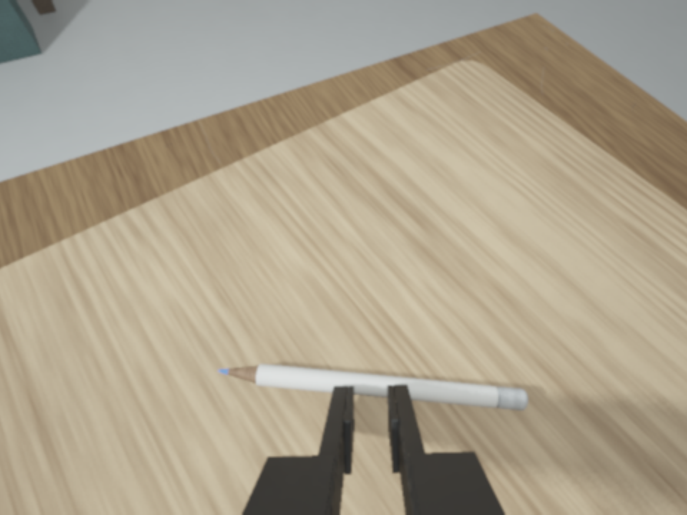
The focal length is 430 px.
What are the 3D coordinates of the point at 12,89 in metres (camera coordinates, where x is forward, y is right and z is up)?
(1.469, -1.060, 0.541)

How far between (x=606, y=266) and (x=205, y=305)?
16.9 cm

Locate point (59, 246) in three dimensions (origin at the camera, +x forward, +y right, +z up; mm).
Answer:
(186, -116, 4)

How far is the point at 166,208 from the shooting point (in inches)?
7.75

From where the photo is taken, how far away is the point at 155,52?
5.210 ft

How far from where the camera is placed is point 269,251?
0.605ft

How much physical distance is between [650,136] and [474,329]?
0.535 ft

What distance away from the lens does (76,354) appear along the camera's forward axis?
0.529 feet

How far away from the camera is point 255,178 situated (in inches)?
8.13

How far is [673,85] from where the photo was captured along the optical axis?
153.0 centimetres

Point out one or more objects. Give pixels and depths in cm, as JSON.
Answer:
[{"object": "pen", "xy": [381, 385], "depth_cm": 14.6}]

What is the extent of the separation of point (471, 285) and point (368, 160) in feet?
0.267

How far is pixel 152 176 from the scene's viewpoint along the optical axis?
20.7cm

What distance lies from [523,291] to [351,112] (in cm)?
13.0

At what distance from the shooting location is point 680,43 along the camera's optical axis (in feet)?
5.509
